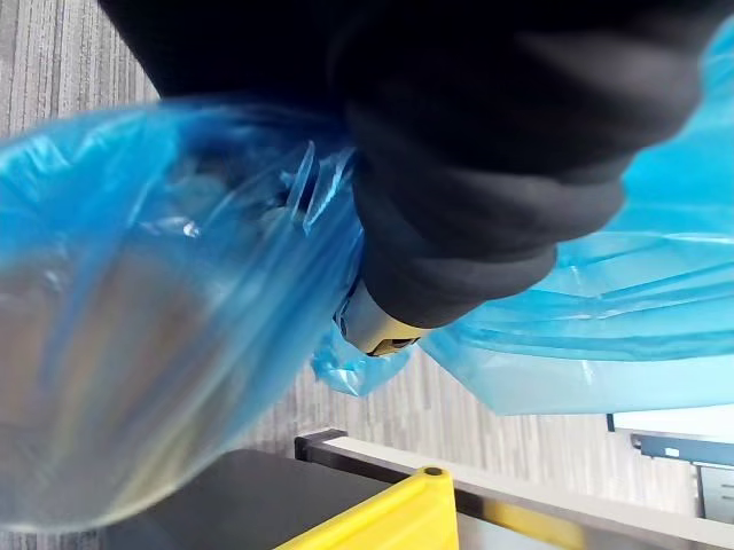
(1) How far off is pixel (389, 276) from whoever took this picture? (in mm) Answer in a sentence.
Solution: The camera sees pixel (389, 276) at a depth of 89 millimetres.
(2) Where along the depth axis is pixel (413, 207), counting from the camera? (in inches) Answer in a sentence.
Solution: In this image, the depth of pixel (413, 207) is roughly 2.7 inches.
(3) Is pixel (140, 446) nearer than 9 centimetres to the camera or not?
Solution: Nope
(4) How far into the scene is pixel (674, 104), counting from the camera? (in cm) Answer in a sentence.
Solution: The z-distance from the camera to pixel (674, 104) is 4.5 centimetres.
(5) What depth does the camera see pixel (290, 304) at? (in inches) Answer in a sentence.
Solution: The estimated depth of pixel (290, 304) from the camera is 5.0 inches.
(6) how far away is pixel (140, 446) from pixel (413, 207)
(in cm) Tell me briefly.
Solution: Straight-line distance, pixel (413, 207) to pixel (140, 446): 14.3 centimetres.
